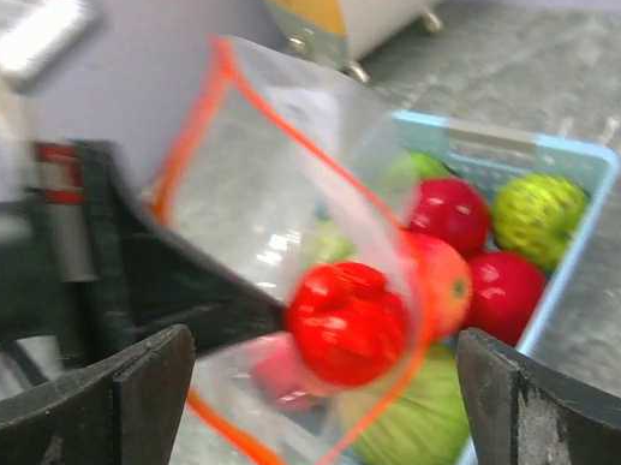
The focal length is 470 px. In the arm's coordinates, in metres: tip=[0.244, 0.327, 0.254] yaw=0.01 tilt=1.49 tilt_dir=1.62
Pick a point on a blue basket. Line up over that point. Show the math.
Blue basket: pixel (487, 155)
Where the gripper would land: (436, 458)
Offset right in the picture ≈ 0.069 m
Offset up in the picture ≈ 0.250 m
Picture right, in the arm's axes = (cos(yaw), sin(yaw)) = (cos(0.01), sin(0.01)) = (1.000, 0.010)
Picture up, in the arm's axes = (-sin(yaw), cos(yaw)) = (-0.010, 1.000)
Move = offset right · picture right + offset up · picture up = 0.069 · (1.000, 0.010) + 0.250 · (-0.010, 1.000) = (0.067, 0.251) m
Goal = tip + move = (0.244, 0.327) + (0.067, 0.251) = (0.311, 0.578) m
Length of the move = √(0.067² + 0.251²) = 0.260 m
Lined up before moving (within 0.02 m)? 0.260 ≥ 0.02, so no
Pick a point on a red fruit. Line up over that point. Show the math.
Red fruit: pixel (508, 285)
Where the gripper would land: (436, 458)
Offset right in the picture ≈ 0.062 m
Offset up in the picture ≈ 0.112 m
Picture right, in the arm's axes = (cos(yaw), sin(yaw)) = (cos(0.01), sin(0.01)) = (1.000, 0.010)
Picture up, in the arm's axes = (-sin(yaw), cos(yaw)) = (-0.010, 1.000)
Move = offset right · picture right + offset up · picture up = 0.062 · (1.000, 0.010) + 0.112 · (-0.010, 1.000) = (0.061, 0.113) m
Goal = tip + move = (0.244, 0.327) + (0.061, 0.113) = (0.305, 0.440) m
Length of the move = √(0.061² + 0.113²) = 0.128 m
Lined up before moving (within 0.02 m)? 0.128 ≥ 0.02, so no
